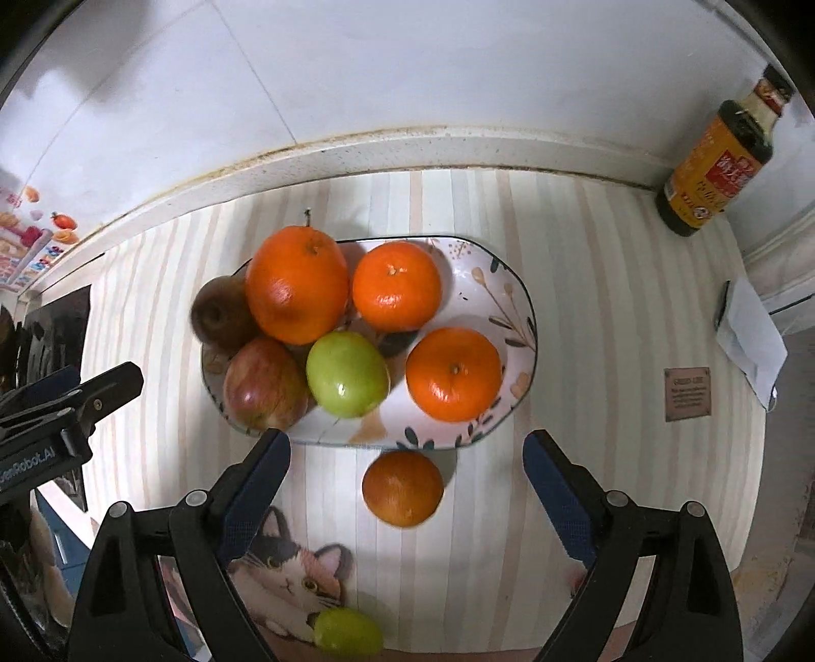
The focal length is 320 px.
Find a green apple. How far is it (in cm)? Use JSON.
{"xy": [346, 373], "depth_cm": 19.2}
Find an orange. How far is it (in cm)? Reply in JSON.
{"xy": [298, 270], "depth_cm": 19.0}
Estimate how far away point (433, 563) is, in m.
0.214
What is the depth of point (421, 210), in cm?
27.1
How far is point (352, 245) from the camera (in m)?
0.242
